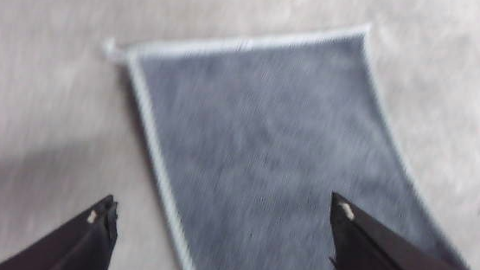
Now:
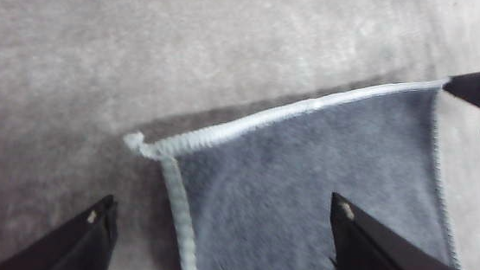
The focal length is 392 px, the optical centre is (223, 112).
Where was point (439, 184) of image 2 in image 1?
[381, 112]
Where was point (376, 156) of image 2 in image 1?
[312, 84]
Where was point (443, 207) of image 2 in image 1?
[387, 129]
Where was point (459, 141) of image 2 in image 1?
[408, 85]
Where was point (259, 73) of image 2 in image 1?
[201, 22]
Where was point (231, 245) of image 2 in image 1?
[183, 121]
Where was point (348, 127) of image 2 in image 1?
[283, 62]
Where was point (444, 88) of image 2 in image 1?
[376, 38]
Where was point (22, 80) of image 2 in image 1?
[44, 16]
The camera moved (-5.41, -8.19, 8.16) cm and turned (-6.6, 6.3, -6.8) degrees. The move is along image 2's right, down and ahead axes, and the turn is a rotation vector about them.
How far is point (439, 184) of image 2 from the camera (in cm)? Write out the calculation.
In image 1: (381, 112)
Lens distortion: small
With the camera's turn undone = (381, 112) rotated by (6.6, -6.3, 6.8) degrees = (335, 83)
Parallax in x = 335 − 439 = -104 px
Pixels from centre = 335 − 223 = 112 px
Depth = (focal length × move right − pixels from centre × move ahead) ÷ parallax = (392 × (-5.41) − 112 × 8.16) ÷ (-104) = (-2120.72 − 913.92) ÷ (-104) = -3034.64 ÷ (-104) = 29.2 cm
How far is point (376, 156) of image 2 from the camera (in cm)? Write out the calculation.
In image 1: (312, 84)
Lens distortion: small
With the camera's turn undone = (312, 84) rotated by (6.6, -6.3, 6.8) degrees = (274, 47)
Parallax in y = 47 − 156 = -109 px
Pixels from centre = 47 − 112 = -65 px
Depth = (focal length × move down − pixels from centre × move ahead) ÷ parallax = (392 × (-8.19) − (-65) × 8.16) ÷ (-109) = (-3210.48 − (-530.4)) ÷ (-109) = -2680.08 ÷ (-109) = 24.6 cm
